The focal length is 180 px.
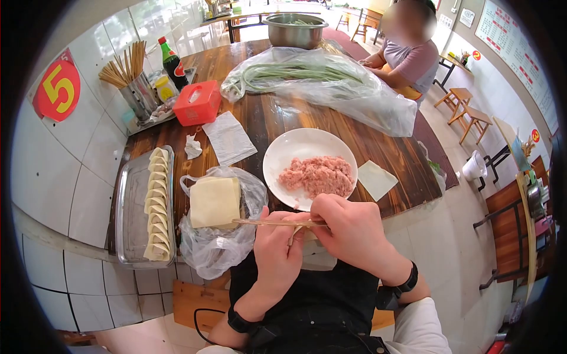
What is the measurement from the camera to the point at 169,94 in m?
0.490

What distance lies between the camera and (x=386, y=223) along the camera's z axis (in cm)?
116.9

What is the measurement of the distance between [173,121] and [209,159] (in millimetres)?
233

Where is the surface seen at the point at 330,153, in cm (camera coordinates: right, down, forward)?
(10.0, -6.2, 41.3)

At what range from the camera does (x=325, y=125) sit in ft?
1.517

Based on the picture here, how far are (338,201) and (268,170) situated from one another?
0.643 feet

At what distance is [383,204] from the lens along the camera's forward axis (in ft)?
1.213

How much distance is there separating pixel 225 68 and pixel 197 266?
27.35 inches

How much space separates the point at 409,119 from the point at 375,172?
21.9 cm

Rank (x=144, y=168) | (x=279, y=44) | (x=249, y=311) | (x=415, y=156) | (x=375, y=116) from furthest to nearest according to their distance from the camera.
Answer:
1. (x=279, y=44)
2. (x=375, y=116)
3. (x=415, y=156)
4. (x=144, y=168)
5. (x=249, y=311)

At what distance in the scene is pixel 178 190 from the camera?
0.372 metres

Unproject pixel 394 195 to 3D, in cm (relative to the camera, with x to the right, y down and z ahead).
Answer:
(25.3, 3.9, 37.7)

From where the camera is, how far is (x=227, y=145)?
42.8 centimetres

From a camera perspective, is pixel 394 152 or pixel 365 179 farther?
pixel 394 152

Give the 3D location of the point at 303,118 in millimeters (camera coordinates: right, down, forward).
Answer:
(43, -167, 474)

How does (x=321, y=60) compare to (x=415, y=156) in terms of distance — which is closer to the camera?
(x=415, y=156)

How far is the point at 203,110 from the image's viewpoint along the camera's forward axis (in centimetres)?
41.4

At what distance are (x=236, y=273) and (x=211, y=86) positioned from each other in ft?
1.909

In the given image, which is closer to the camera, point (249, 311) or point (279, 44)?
point (249, 311)

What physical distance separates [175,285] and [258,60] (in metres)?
0.947

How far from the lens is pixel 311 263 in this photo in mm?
534

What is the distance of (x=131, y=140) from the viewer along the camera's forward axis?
0.466 metres

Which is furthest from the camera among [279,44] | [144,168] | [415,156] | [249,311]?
[279,44]
